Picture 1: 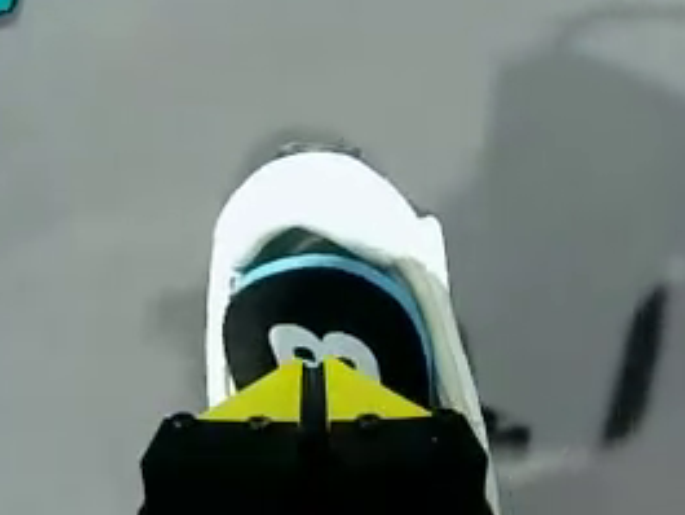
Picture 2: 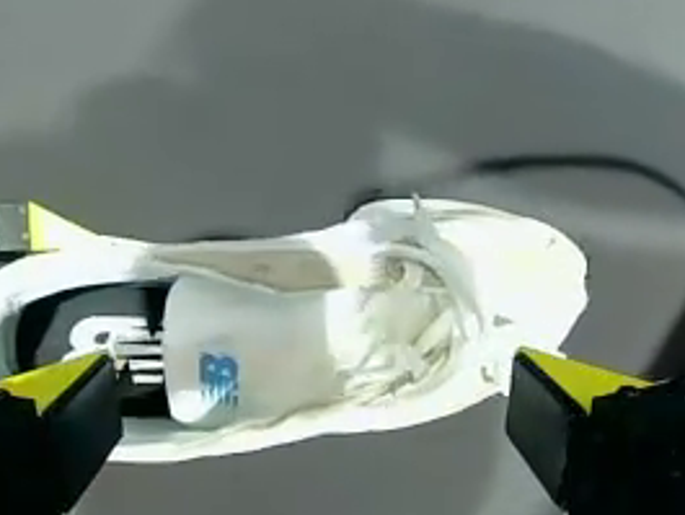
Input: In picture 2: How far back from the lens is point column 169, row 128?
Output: about 26.0 centimeters
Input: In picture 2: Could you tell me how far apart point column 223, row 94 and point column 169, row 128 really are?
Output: about 3.3 centimeters
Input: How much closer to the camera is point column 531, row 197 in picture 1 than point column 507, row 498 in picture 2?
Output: 6.3 centimeters
